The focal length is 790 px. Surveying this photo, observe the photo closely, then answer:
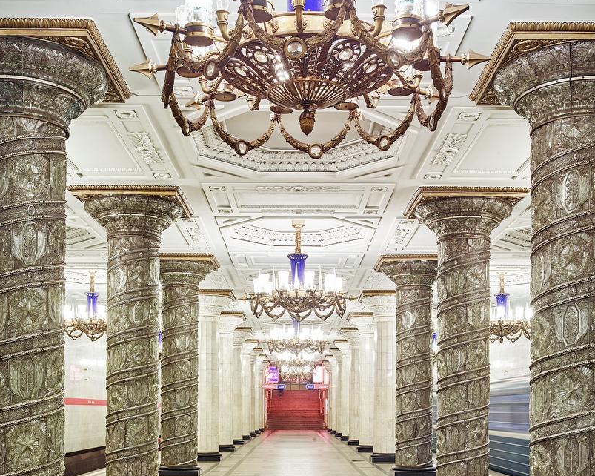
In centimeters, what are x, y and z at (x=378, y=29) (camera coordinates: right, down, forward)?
(39, -99, 381)

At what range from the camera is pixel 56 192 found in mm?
6635

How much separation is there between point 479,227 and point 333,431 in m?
30.2

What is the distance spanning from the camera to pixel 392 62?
381 centimetres

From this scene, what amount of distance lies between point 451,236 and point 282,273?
12.9 feet

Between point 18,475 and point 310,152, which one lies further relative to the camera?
point 18,475

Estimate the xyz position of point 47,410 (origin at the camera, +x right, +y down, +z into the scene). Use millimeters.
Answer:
(-2014, 1390, 6354)

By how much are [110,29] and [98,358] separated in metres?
17.7

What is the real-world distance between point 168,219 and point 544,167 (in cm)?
615

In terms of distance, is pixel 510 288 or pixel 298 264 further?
pixel 510 288

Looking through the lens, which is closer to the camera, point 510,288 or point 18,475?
point 18,475

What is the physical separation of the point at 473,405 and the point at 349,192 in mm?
3340

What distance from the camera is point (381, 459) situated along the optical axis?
19358 mm

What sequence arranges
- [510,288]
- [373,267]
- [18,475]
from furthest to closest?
[510,288], [373,267], [18,475]

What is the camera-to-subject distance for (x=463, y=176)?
10.2 m

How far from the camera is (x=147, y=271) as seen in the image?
10.9 metres

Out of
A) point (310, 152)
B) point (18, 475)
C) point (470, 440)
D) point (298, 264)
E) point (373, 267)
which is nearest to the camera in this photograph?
point (310, 152)

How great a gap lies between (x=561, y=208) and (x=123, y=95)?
403 cm

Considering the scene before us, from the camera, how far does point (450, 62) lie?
4114 millimetres

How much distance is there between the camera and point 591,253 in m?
6.20

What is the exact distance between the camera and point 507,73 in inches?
261

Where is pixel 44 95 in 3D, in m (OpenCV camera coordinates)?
(-2.06, -1.16, 6.50)

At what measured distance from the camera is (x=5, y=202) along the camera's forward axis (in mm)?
6363
